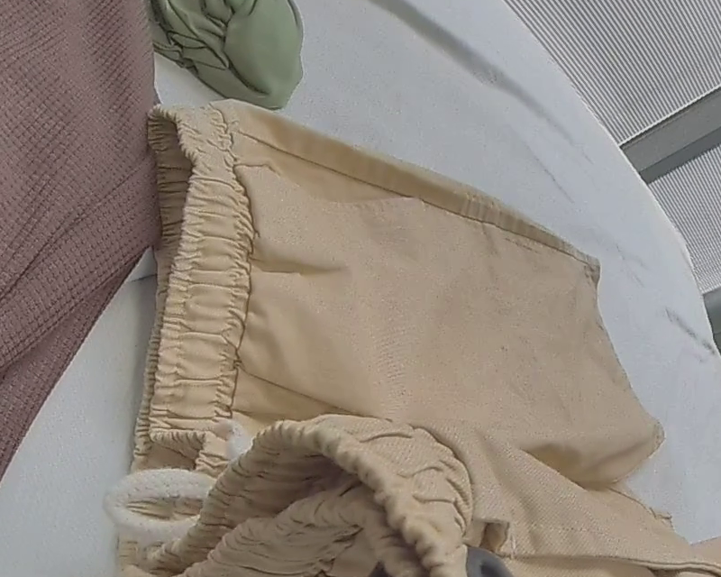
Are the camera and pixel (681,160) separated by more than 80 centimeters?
Yes.

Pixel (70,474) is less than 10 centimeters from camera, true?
No.

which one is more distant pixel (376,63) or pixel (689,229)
Pixel (689,229).

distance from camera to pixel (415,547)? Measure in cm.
6.7 centimeters.

